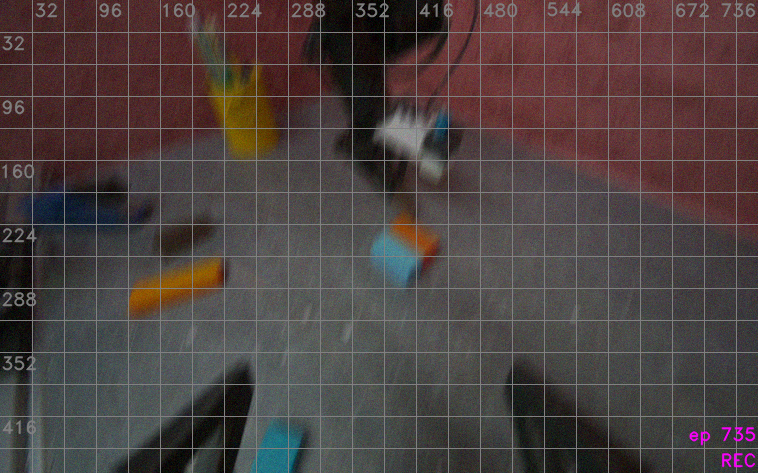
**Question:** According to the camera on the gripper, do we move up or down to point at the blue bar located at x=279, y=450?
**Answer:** down

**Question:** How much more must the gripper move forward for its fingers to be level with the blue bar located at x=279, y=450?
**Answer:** 4.6 centimetres

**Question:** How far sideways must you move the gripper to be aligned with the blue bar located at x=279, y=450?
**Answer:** 7.2 centimetres left

